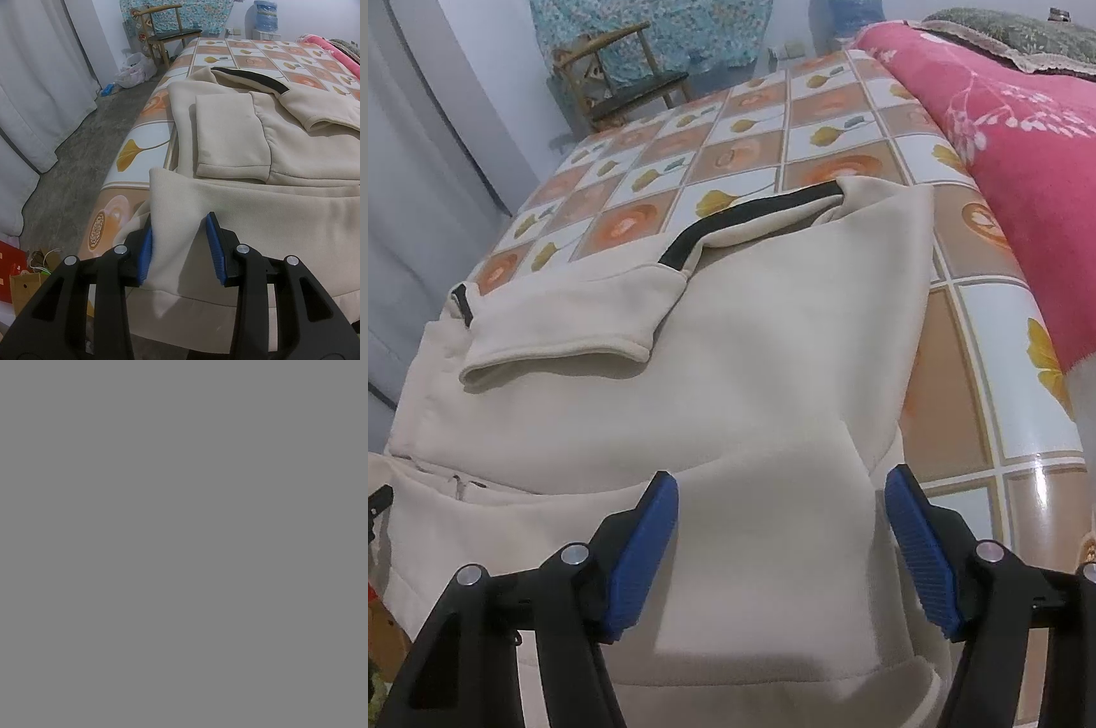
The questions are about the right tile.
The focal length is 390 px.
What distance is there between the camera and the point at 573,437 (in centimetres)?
18.9

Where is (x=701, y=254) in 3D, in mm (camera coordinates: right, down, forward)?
(-19, -65, 226)

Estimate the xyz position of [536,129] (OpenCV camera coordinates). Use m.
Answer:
(-0.996, -1.147, 1.509)

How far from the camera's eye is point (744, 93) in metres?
0.501

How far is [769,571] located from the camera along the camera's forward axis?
0.390 ft

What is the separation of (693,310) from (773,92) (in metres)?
0.449

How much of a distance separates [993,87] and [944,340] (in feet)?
1.094

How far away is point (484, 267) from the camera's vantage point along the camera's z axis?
431 millimetres

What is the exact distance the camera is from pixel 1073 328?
0.431ft

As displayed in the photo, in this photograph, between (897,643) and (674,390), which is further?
(674,390)

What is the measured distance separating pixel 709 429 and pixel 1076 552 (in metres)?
0.150

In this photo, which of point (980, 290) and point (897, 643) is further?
point (980, 290)

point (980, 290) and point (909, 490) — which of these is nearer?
point (909, 490)

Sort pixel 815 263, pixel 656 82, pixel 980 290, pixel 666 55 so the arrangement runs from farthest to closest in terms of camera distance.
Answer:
pixel 666 55 > pixel 656 82 > pixel 815 263 > pixel 980 290

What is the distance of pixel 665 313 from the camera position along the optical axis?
0.207m

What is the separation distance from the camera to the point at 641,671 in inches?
4.27

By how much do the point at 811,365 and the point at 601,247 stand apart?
25.5 centimetres

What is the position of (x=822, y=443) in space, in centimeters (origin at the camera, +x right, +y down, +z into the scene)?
(3.0, 2.7, 12.9)

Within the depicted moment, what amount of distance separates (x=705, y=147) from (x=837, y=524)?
421 millimetres

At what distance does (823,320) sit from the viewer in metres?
0.170

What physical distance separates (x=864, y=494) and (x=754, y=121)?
17.84 inches

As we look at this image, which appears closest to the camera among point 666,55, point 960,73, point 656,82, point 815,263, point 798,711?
point 798,711

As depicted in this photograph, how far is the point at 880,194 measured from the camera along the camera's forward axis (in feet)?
0.675
